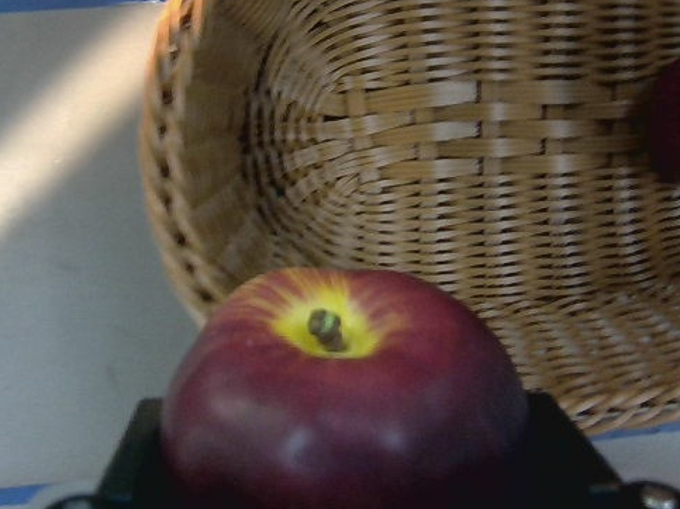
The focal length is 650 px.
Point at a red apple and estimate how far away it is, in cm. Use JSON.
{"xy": [335, 394], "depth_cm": 12.3}
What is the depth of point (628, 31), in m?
0.314
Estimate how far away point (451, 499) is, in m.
0.119
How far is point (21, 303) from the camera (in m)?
0.312
